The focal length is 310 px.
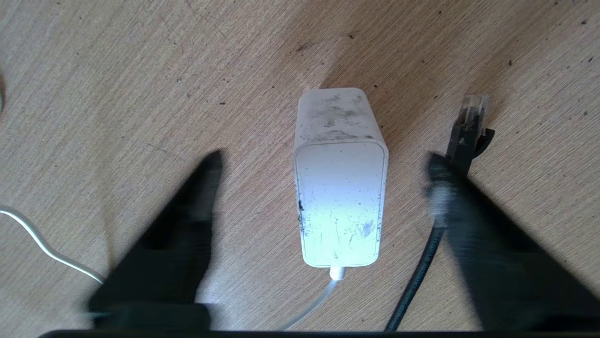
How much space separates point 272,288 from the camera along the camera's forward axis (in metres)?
0.169

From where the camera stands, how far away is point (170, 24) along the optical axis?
13.3 centimetres

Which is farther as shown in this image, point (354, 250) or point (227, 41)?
point (227, 41)

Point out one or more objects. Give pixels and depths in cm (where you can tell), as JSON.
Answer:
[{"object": "pale wood-grain desk", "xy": [117, 84], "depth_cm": 14.2}, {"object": "adapter", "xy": [339, 188], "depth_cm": 7.6}, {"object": "ethernet cable", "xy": [461, 136]}]

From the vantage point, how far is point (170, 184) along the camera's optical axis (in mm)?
155

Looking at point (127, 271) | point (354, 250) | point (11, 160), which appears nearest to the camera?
point (127, 271)

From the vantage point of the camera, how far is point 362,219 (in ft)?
0.270

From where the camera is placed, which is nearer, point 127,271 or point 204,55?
point 127,271

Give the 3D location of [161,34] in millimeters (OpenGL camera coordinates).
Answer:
(-62, 61, -134)

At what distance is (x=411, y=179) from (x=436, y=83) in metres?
0.044

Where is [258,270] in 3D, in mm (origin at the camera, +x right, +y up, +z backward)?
(-23, -54, -166)

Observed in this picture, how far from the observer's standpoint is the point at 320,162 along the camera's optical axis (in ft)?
0.240

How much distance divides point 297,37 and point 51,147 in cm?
13.7

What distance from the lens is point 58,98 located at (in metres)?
0.147

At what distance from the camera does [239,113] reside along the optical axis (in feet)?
0.466

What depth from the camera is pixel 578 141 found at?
134 millimetres

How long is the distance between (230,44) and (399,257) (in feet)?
0.435

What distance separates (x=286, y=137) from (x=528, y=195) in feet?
0.392
